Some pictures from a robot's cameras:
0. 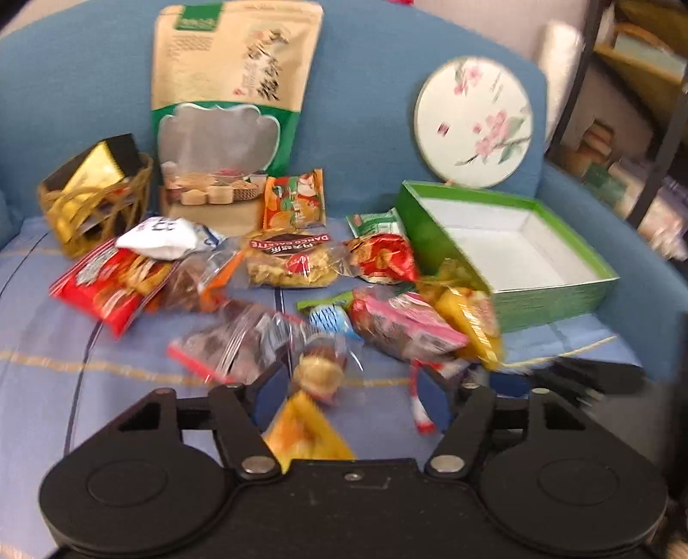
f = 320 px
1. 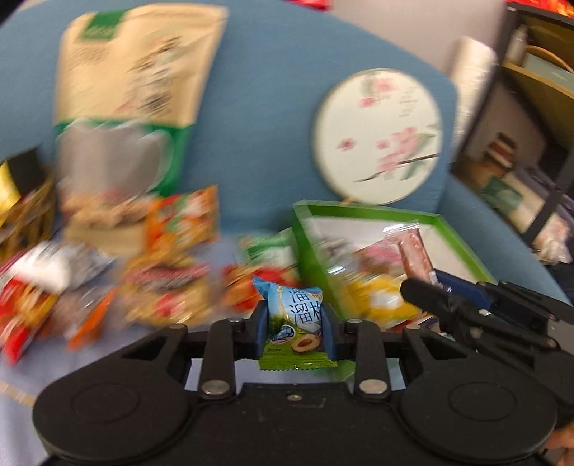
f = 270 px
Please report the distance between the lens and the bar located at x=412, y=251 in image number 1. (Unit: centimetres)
approx. 17.7 centimeters
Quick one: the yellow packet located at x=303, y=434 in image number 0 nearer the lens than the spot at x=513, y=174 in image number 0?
yes
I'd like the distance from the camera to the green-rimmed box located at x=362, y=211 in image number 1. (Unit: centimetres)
approx. 37.3 centimeters
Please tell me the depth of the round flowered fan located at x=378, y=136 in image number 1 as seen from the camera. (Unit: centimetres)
approx. 33.1 centimeters
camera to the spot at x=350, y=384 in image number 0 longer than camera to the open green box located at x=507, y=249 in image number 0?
no
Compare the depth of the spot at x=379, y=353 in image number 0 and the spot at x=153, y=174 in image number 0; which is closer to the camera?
the spot at x=379, y=353 in image number 0
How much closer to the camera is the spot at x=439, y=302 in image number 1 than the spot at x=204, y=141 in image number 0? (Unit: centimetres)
13.8 centimeters
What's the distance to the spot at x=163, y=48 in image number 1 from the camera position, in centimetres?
approx. 19.3 centimeters
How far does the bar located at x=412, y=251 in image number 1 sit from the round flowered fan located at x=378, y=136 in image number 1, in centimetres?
approx. 22.0 centimeters
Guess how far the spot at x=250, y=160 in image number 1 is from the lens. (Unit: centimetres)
approx. 32.0 centimeters
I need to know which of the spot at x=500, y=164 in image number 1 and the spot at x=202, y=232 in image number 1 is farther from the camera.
the spot at x=500, y=164 in image number 1
